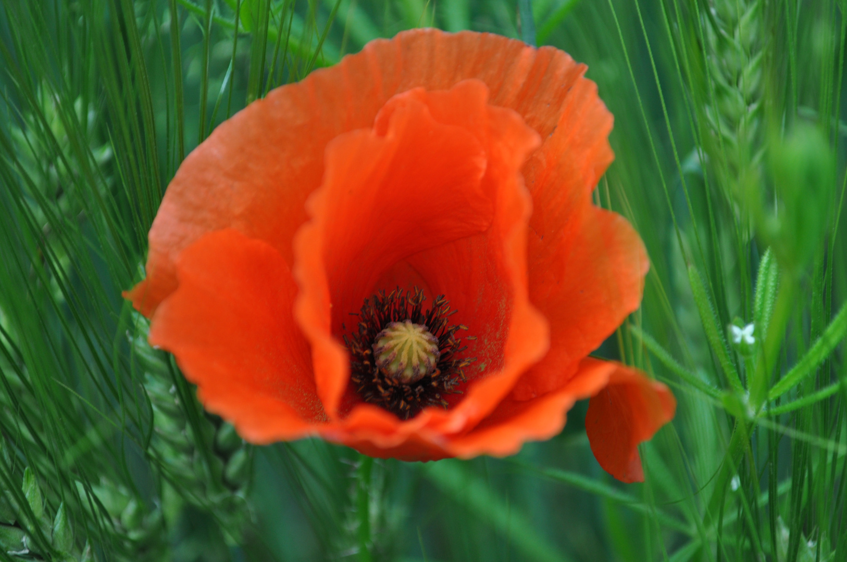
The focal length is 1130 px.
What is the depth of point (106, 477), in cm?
17.5
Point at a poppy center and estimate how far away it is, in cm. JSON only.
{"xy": [407, 353], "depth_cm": 16.9}
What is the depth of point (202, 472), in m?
0.17
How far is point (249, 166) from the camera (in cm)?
14.2
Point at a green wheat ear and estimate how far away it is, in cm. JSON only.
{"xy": [194, 444], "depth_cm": 17.2}
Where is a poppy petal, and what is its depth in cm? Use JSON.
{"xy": [321, 111], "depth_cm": 14.5}
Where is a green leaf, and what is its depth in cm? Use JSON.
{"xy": [712, 328], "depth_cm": 13.8}
